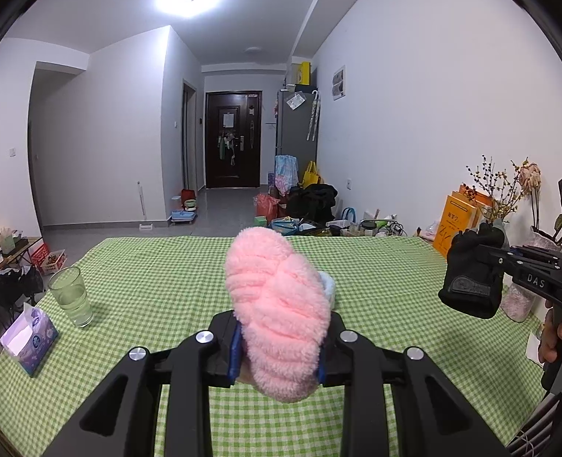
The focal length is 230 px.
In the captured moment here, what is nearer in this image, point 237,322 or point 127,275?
point 237,322

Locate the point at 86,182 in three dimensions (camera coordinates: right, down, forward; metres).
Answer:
(-2.797, -0.708, 2.302)

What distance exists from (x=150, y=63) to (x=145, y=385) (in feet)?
10.61

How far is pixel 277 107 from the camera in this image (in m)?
2.92

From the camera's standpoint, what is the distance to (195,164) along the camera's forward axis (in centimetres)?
406.4

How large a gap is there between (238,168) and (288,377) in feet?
16.53

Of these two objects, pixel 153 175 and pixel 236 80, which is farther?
pixel 236 80

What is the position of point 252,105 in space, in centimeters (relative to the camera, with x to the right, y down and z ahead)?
(-59.2, -266.3, 434.3)

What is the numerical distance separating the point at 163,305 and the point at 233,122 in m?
4.78

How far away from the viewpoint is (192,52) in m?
2.85

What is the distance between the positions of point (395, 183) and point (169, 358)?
4.855ft

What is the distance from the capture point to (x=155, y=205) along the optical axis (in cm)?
260.9

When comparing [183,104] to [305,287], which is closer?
[305,287]

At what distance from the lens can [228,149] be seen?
4.64 metres

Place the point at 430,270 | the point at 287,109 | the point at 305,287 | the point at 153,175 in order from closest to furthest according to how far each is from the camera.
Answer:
the point at 305,287 < the point at 430,270 < the point at 153,175 < the point at 287,109

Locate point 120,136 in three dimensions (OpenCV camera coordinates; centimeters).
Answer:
(-205.1, -121.4, 219.8)

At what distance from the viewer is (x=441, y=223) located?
71.6cm

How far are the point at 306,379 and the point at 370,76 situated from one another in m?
1.94

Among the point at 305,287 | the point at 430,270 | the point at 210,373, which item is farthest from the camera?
the point at 430,270

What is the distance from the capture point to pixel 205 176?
474.7 centimetres

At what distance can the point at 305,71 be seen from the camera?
279.7cm

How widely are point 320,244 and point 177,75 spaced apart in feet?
10.88

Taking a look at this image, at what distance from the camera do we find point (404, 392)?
0.05 m
